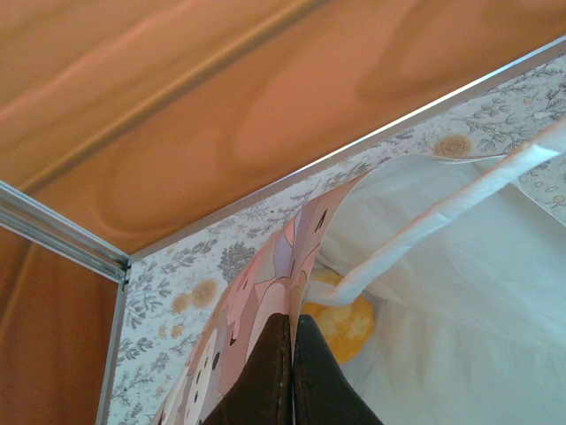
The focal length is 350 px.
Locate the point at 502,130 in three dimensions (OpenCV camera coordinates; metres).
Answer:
(0.244, -0.090, 0.380)

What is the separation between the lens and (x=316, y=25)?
386 mm

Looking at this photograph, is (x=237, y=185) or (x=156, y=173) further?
(x=237, y=185)

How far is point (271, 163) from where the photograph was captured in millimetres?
519

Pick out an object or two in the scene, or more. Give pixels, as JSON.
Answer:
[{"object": "white loop handle", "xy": [442, 208]}, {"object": "yellow bun", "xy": [340, 320]}]

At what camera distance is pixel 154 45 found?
375mm

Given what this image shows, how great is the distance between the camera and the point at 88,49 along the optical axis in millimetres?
366

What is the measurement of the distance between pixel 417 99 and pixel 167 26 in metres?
0.329

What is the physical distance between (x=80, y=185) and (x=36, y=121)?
0.352 feet

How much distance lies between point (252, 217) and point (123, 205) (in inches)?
8.27

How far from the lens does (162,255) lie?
0.544 metres

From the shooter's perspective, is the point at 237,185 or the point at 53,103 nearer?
the point at 53,103

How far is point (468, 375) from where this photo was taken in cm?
27.5

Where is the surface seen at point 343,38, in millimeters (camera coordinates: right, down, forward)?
(70, -202, 402)

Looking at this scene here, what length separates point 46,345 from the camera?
462 mm

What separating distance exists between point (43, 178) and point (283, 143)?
338mm

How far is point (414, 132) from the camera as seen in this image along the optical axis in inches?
17.24

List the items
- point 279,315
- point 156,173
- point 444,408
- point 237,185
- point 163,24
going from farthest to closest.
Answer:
1. point 237,185
2. point 156,173
3. point 163,24
4. point 444,408
5. point 279,315
